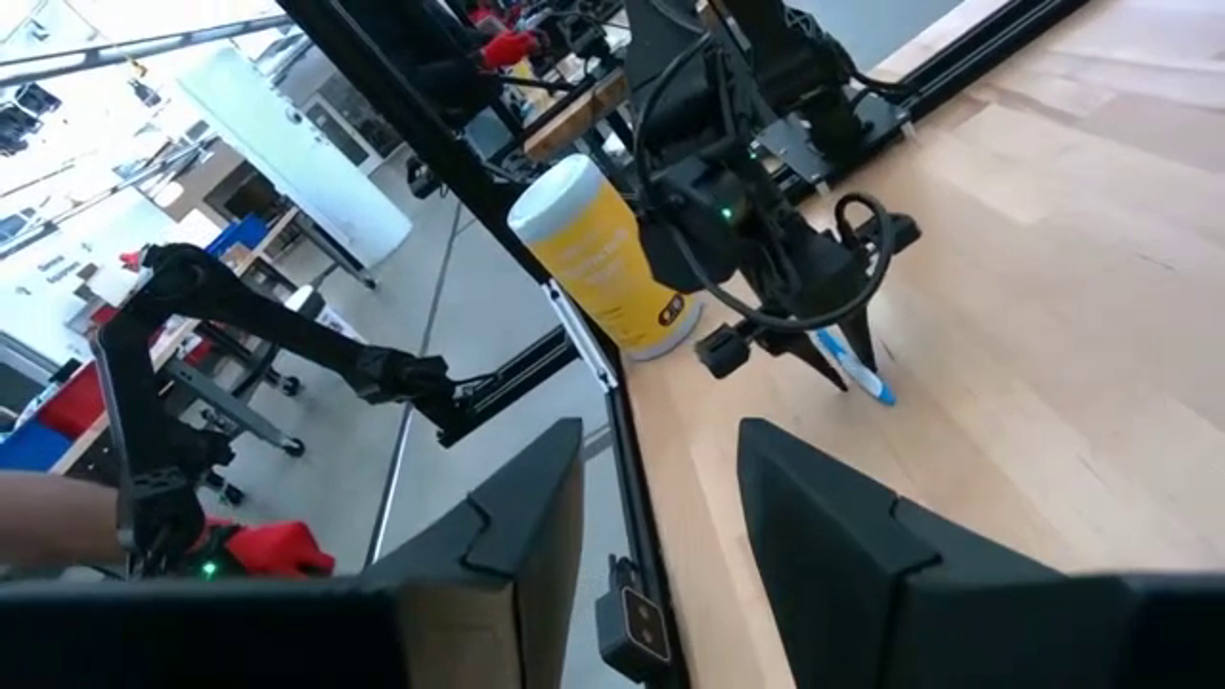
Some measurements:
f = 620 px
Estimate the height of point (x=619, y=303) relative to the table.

0.077 metres

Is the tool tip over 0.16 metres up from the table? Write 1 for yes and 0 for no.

1

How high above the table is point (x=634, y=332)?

0.037 metres

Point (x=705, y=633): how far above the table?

0.000 metres

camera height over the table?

0.377 metres

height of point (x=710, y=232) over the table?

0.197 metres

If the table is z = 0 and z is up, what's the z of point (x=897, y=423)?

0.000 metres

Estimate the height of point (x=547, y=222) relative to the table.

0.193 metres

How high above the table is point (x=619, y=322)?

0.055 metres

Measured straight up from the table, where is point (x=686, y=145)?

0.223 metres

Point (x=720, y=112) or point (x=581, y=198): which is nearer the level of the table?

Point (x=581, y=198)

